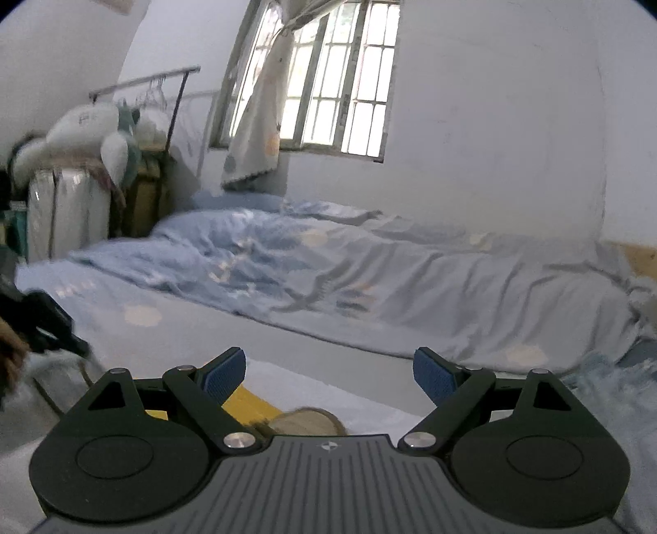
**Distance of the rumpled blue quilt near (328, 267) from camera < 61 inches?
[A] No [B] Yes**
B

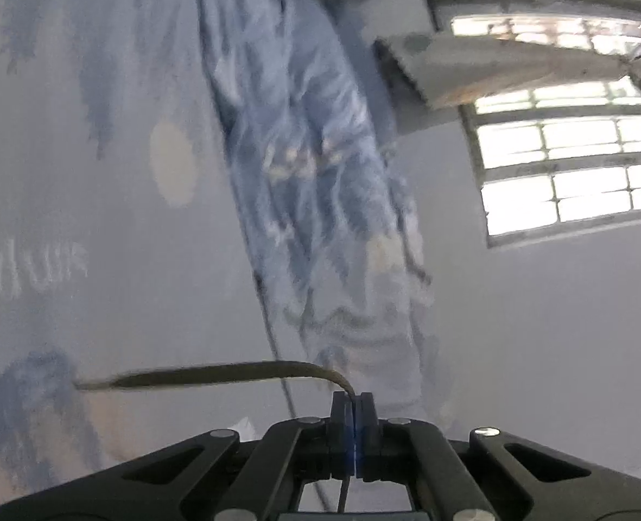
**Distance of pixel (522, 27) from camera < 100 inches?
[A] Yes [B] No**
A

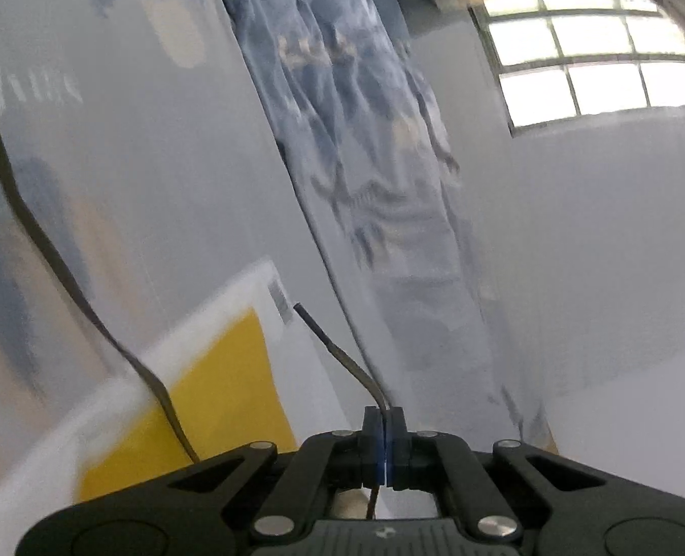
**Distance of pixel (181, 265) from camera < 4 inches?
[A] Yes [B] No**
B

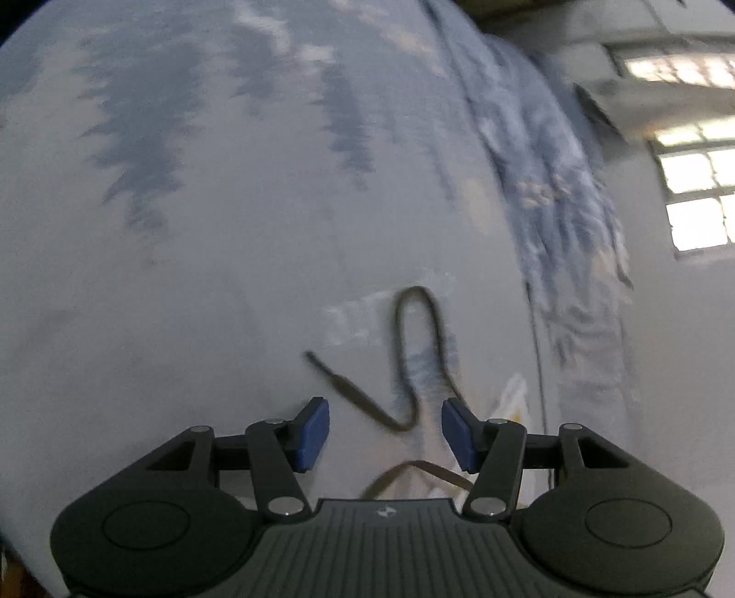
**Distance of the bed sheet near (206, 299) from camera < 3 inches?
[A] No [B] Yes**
A

